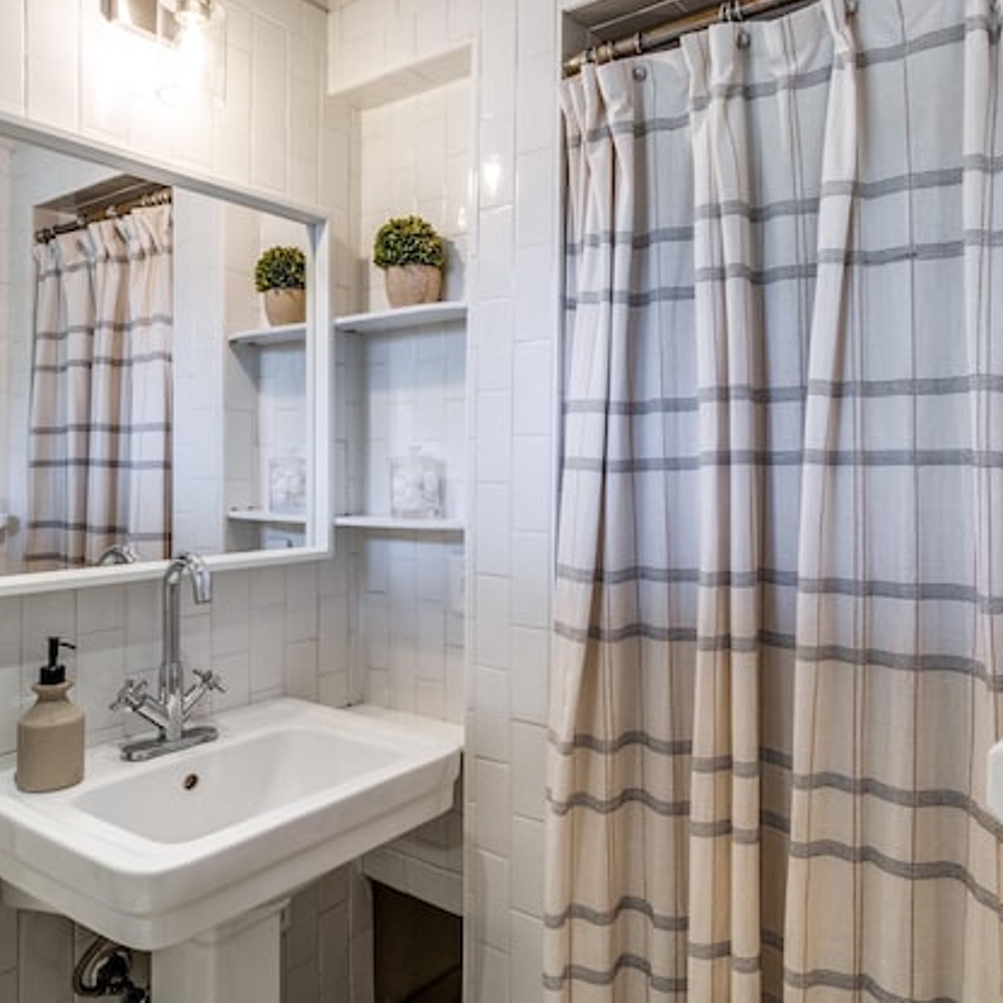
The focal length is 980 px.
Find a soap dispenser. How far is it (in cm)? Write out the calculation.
Position in the image: (49, 731)
Edges: (44, 792), (59, 637)
Span in the image = sqrt((59 - 44)**2 + (792 - 637)**2) = 156 px
Actual span ~ 17.1 cm
Distance = focal length * actual span / span in the image = 980 * 17.1 / 156 = 107.4 cm
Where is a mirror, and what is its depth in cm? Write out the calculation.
Position in the image: (109, 367)
Edges: (8, 116), (210, 565)
Span in the image = sqrt((210 - 8)**2 + (565 - 116)**2) = 492 px
Actual span ~ 60.5 cm
Distance = focal length * actual span / span in the image = 980 * 60.5 / 492 = 120.5 cm
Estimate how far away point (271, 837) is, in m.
0.999
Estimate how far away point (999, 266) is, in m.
0.945
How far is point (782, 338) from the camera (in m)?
1.096
